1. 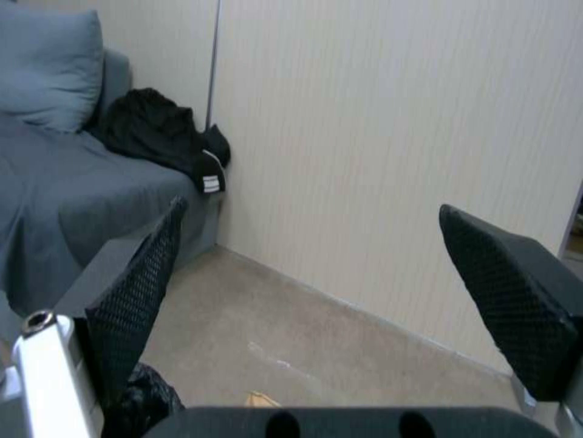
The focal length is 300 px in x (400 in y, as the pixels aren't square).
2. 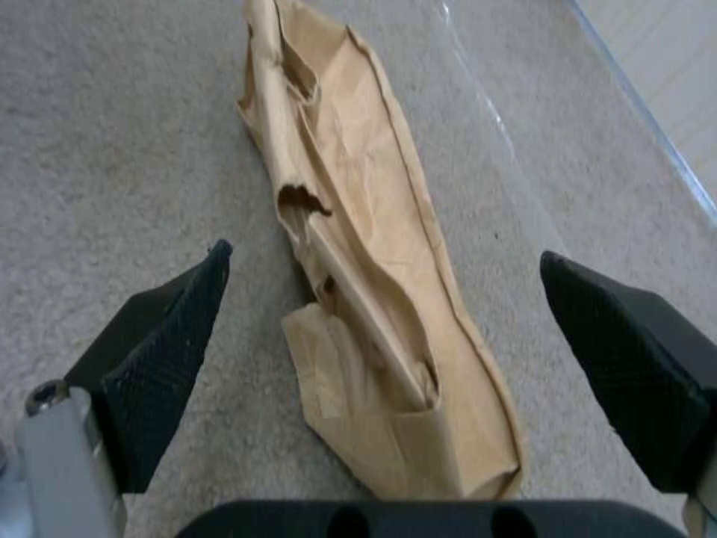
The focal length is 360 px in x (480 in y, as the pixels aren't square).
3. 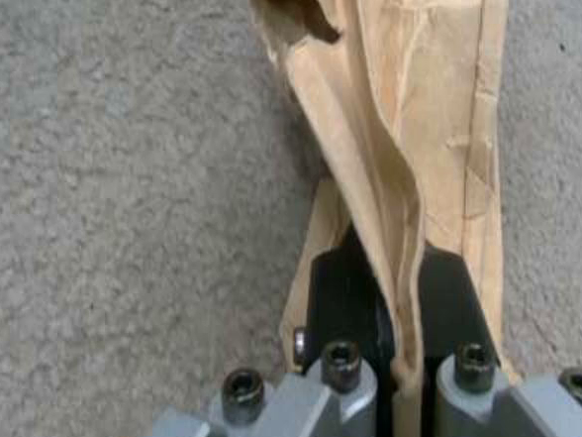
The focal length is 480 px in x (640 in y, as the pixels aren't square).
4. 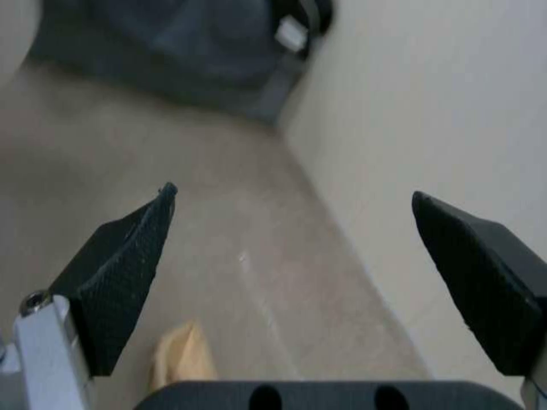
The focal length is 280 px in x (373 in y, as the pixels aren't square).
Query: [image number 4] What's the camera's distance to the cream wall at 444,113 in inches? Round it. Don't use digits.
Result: twenty-six inches
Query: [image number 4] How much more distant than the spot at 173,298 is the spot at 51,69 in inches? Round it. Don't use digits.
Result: five inches
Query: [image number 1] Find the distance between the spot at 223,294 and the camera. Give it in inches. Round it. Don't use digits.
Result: forty-two inches
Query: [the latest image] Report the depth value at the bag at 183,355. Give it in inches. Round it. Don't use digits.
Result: twelve inches
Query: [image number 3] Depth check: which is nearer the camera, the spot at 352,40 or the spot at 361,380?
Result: the spot at 361,380
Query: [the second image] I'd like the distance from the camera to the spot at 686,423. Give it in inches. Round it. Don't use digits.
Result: three inches
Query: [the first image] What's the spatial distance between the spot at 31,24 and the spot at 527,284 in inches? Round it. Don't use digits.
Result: sixty-six inches
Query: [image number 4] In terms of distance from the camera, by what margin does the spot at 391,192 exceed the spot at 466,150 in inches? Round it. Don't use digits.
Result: five inches
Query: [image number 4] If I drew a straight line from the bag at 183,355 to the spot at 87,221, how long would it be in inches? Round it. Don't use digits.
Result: eight inches
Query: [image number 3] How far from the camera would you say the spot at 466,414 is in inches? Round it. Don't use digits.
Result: three inches
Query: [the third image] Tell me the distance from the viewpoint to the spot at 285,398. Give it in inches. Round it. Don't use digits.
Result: three inches
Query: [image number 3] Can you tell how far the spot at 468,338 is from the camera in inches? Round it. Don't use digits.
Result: four inches
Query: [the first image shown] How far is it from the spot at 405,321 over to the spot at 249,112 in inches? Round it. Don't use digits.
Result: thirty-four inches
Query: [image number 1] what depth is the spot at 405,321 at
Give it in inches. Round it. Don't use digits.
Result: forty-four inches
